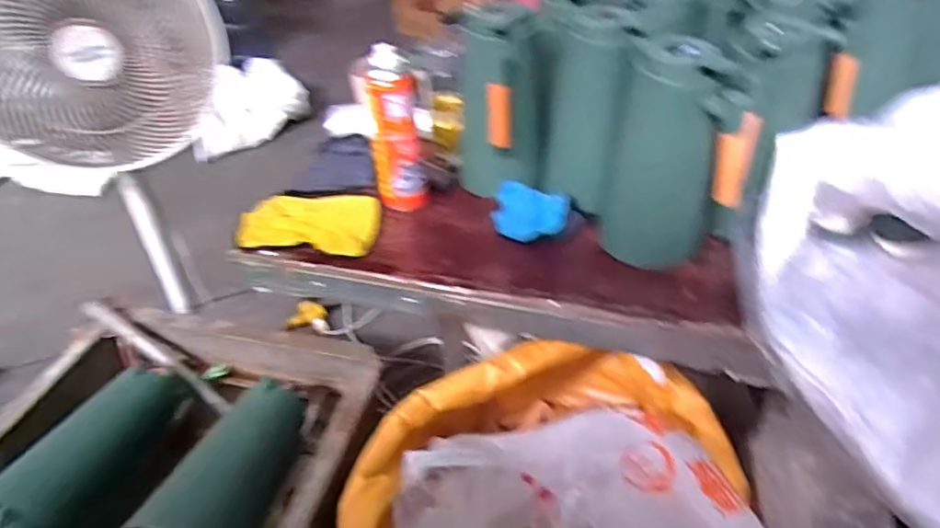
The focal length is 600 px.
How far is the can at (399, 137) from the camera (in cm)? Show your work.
Opposite edges: (385, 42), (404, 211)
Actual size ≈ 23.4 cm
Apparent size = sqrt((404 - 385)^2 + (211 - 42)^2) = 170 px
Distance = focal length * actual size / apparent size = 600 * 23.4 / 170 = 82.6 cm
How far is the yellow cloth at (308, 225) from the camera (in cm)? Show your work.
Opposite edges: (238, 225), (380, 225)
Actual size ≈ 20.5 cm
Apparent size = 380 - 238 = 142 px
Distance = focal length * actual size / apparent size = 600 * 20.5 / 142 = 86.6 cm
